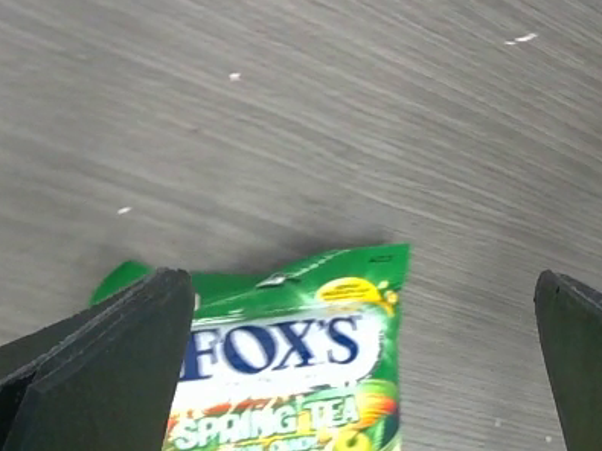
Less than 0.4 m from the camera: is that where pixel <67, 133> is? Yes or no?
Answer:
yes
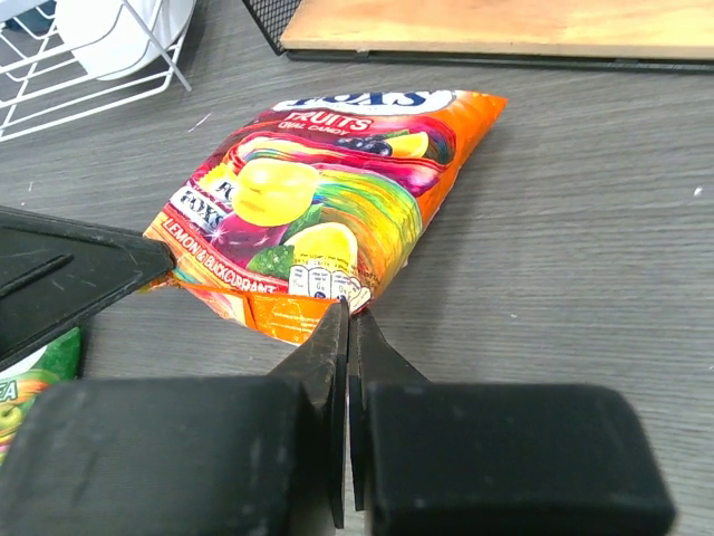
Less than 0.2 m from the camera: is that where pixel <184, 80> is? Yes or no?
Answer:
no
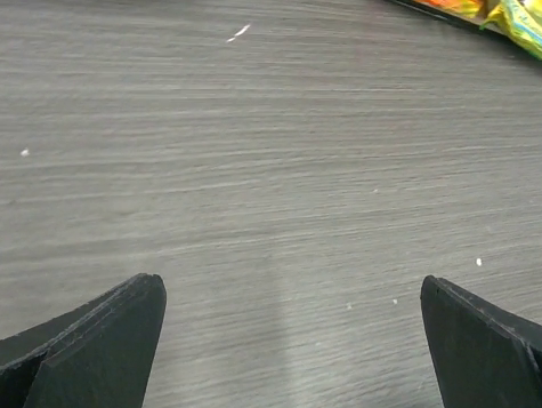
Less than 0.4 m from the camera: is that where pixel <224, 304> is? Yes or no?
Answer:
yes
